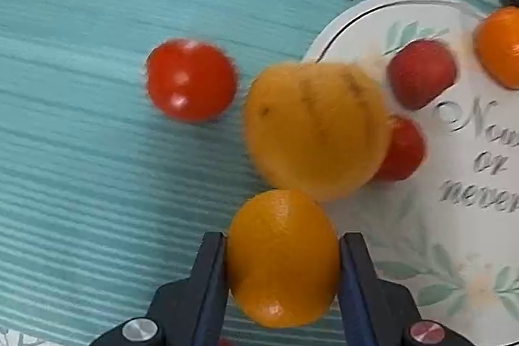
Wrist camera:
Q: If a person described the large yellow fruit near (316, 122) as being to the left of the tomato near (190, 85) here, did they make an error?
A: yes
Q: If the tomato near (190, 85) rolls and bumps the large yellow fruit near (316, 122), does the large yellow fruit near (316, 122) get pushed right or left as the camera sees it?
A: right
